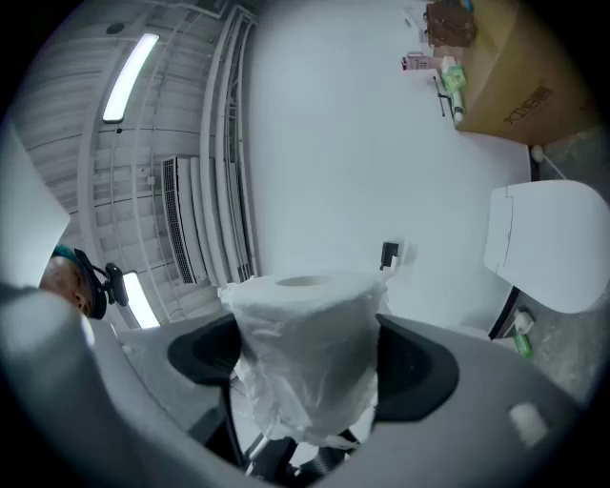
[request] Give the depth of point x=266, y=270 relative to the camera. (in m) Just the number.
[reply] 1.863
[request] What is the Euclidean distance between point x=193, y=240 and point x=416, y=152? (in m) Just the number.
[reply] 2.102
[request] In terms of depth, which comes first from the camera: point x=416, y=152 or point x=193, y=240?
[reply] point x=416, y=152
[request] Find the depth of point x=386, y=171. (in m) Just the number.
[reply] 0.849
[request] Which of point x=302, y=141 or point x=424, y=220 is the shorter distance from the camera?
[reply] point x=424, y=220
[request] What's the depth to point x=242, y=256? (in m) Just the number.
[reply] 1.813
